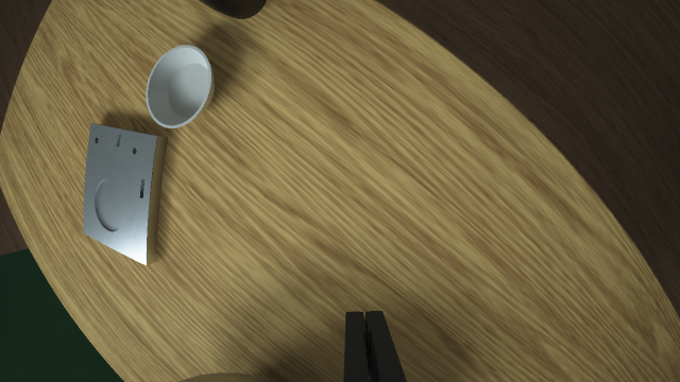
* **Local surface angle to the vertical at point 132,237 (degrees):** 90 deg
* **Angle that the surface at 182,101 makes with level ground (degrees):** 0 deg
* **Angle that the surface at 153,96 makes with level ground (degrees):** 66 deg
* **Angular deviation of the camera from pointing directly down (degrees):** 11 deg
